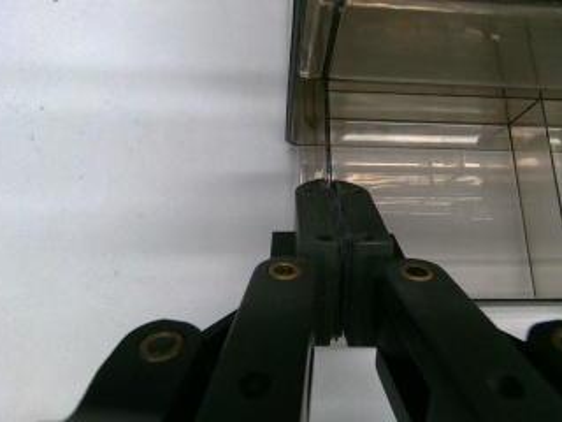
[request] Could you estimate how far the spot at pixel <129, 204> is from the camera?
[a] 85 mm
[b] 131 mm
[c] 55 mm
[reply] [b]
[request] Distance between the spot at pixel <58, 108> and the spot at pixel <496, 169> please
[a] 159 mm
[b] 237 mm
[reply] [a]
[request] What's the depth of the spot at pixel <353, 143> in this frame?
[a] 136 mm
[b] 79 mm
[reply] [a]
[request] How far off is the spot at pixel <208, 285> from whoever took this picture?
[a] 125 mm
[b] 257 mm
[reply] [a]
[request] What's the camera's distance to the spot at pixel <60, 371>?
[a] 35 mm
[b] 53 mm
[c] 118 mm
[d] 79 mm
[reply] [c]
